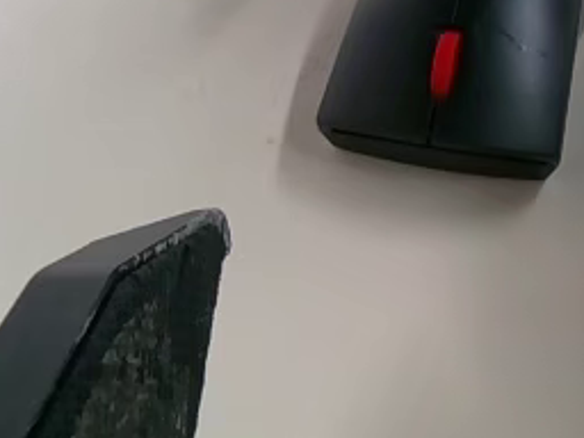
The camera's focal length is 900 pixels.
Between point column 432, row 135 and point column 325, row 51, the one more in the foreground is point column 432, row 135.
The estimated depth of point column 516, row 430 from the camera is 6.6 in.
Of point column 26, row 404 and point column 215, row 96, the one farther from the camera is point column 215, row 96.
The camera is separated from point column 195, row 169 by 9.1 in.
